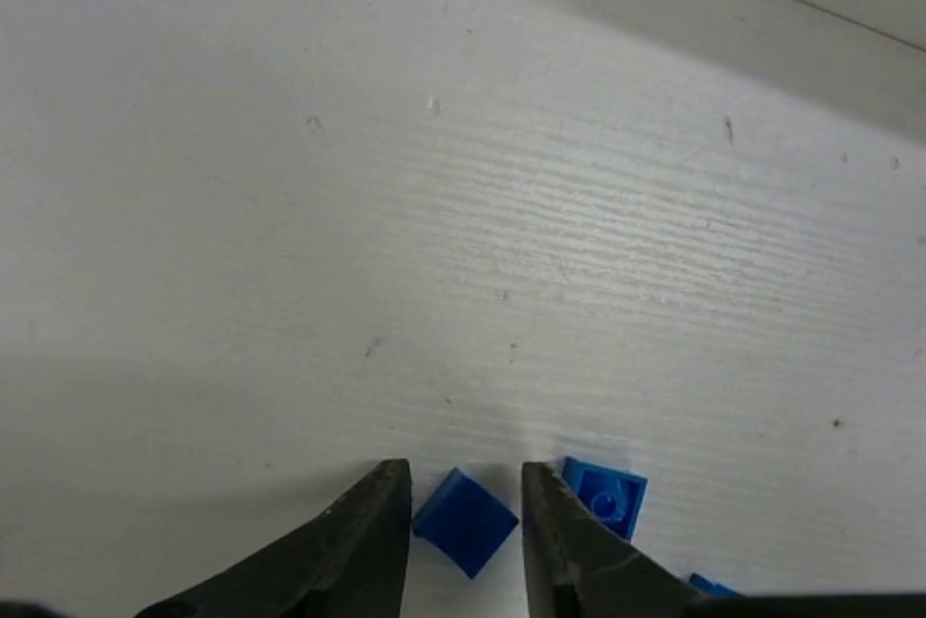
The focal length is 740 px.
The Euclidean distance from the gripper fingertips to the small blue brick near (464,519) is 0.9 centimeters.
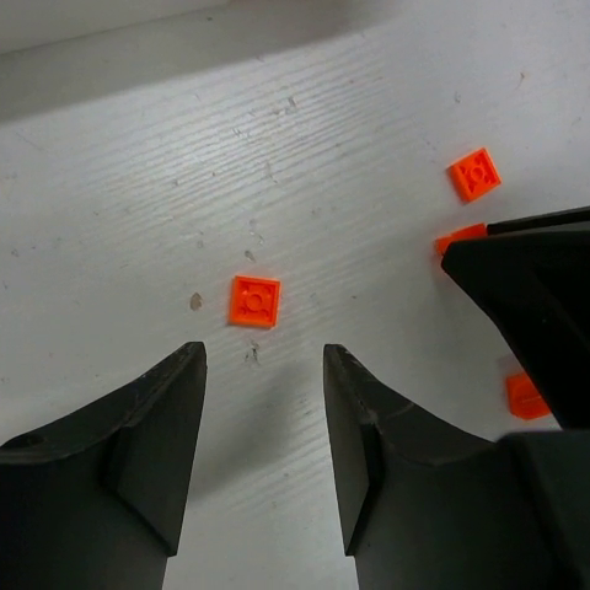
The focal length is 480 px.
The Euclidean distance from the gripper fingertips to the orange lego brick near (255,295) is 2.7 centimeters.
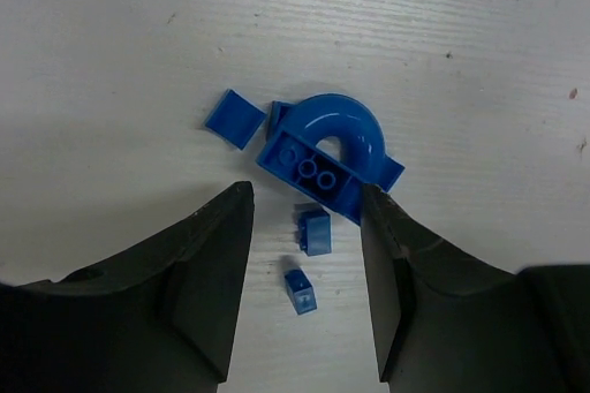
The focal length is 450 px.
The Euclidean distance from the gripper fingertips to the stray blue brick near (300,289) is 4.3 centimeters.
